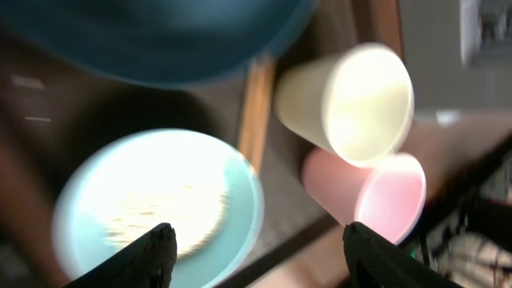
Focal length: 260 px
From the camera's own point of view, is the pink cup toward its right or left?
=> Right.
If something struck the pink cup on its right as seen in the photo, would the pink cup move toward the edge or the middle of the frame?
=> The middle.
